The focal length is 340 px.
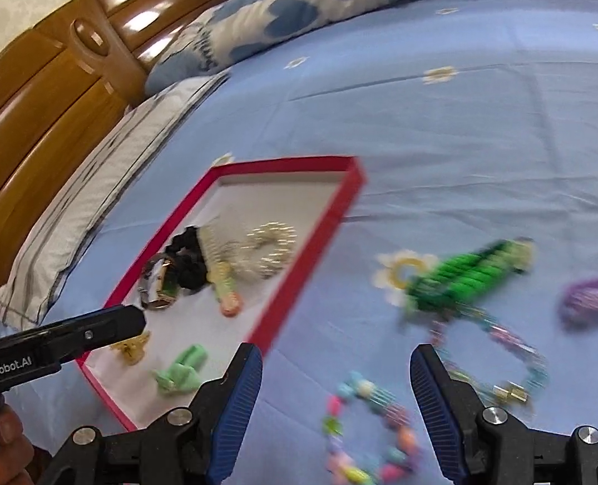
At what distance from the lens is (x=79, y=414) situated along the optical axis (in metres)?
0.27

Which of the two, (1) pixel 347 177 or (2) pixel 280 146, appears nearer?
(1) pixel 347 177

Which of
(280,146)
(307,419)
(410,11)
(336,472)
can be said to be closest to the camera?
(336,472)

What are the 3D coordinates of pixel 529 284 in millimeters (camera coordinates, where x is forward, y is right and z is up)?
(171, 138, -24)

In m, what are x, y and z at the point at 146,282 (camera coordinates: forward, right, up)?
(0.346, -0.166, -0.041)

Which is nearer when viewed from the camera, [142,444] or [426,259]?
[142,444]

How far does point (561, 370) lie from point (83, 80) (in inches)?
49.66

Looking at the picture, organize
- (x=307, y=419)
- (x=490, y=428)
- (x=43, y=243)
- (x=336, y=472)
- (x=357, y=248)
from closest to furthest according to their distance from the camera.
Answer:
1. (x=490, y=428)
2. (x=336, y=472)
3. (x=307, y=419)
4. (x=357, y=248)
5. (x=43, y=243)

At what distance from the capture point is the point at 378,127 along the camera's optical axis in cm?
35.1

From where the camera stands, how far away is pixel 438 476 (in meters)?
0.13

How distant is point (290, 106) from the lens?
0.49 m

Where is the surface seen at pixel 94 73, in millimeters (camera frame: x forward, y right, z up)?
(887, -685, 562)

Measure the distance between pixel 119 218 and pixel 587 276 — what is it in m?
0.63

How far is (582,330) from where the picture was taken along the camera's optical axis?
0.14m

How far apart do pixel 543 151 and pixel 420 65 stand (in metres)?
0.25

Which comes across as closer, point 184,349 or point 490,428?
point 490,428

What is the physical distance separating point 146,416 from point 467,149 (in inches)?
14.07

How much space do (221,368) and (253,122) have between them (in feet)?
1.30

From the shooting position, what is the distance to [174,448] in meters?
0.06

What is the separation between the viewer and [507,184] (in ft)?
0.74

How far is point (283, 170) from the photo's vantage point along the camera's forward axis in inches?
14.17

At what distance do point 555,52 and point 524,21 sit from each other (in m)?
0.15

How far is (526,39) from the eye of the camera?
347 millimetres
